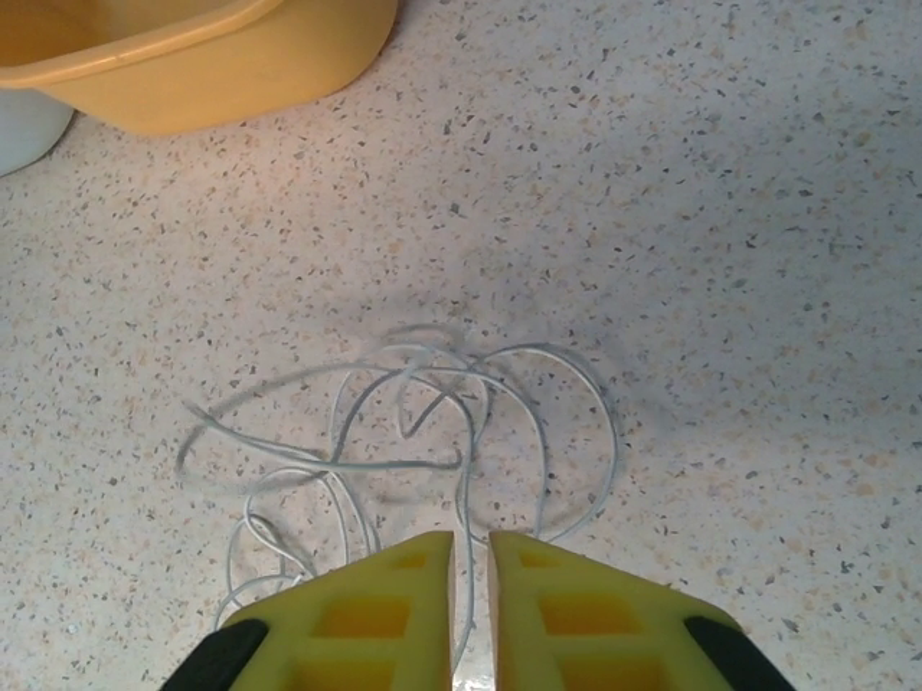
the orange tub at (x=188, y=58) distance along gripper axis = 5.1 in
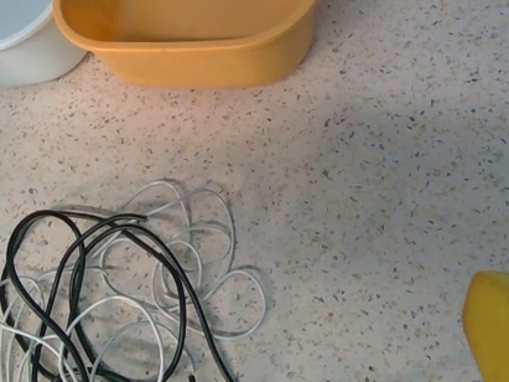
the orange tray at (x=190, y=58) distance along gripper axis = 7.3 in
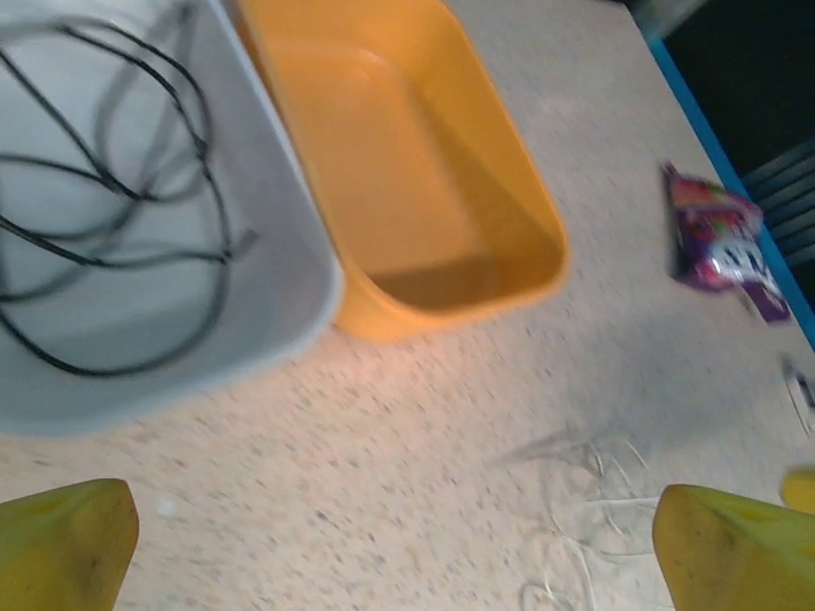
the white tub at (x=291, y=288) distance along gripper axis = 6.8 in
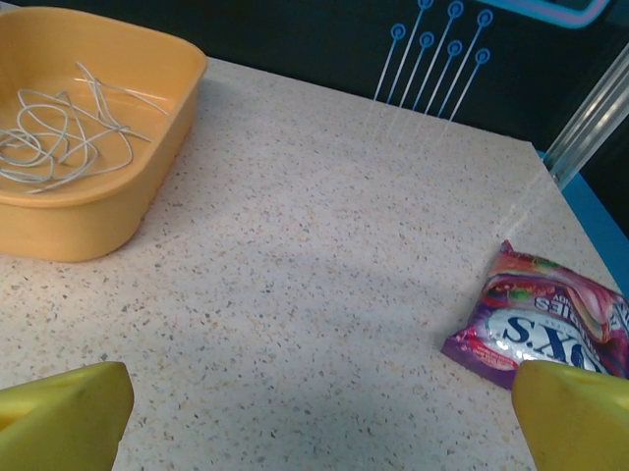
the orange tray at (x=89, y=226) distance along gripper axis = 4.9 in
